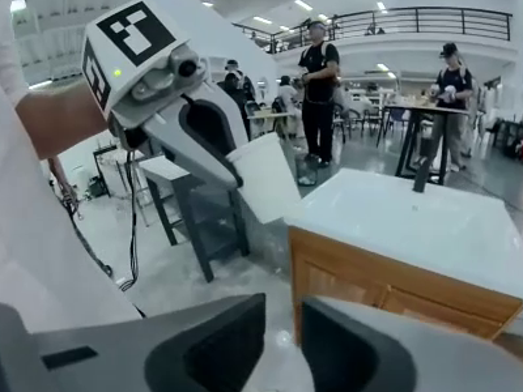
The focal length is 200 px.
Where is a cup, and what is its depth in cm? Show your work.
Location: (262, 177)
Opposite edges: (250, 143), (280, 219)
Size in pixels = √((280 - 250)² + (219 - 143)²) = 82 px
Real size ≈ 8.5 cm
Depth = focal length × real size / size in pixels = 200 × 8.5 / 82 = 20.7 cm
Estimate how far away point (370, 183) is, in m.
0.665
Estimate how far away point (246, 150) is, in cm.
18.7
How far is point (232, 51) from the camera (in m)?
3.757
